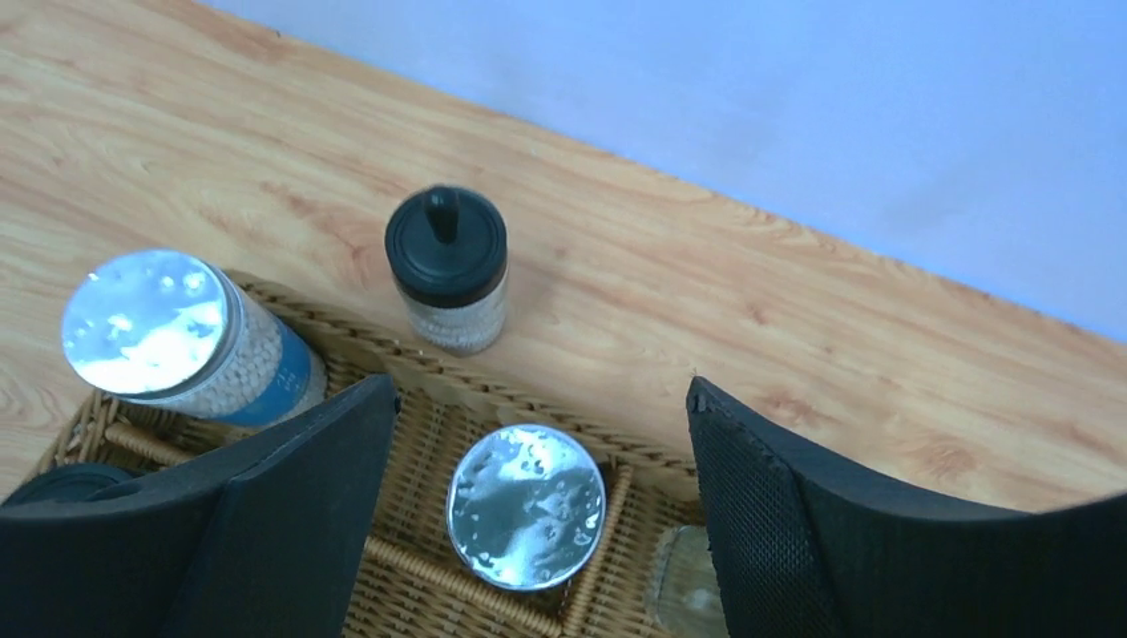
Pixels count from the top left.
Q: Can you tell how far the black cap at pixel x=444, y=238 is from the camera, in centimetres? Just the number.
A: 28.1
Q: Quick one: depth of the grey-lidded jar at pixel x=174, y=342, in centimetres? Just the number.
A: 20.9
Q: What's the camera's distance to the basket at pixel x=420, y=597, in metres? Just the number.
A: 0.324
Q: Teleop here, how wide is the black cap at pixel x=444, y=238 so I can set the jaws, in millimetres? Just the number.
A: 60
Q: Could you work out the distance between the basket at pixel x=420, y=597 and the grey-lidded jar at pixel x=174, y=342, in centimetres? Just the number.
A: 20.0
